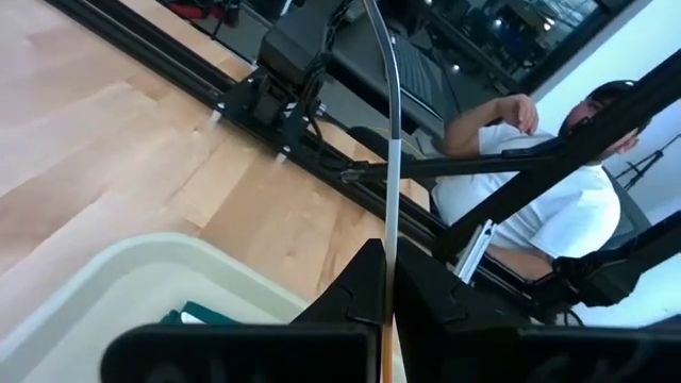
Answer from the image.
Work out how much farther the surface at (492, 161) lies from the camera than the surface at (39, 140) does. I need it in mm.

151

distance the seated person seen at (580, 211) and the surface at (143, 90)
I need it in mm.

1024

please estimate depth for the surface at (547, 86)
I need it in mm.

2788

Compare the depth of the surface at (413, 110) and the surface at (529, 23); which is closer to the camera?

surface at (413, 110)

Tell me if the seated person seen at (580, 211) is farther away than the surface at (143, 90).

Yes

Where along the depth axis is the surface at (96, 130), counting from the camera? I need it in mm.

361

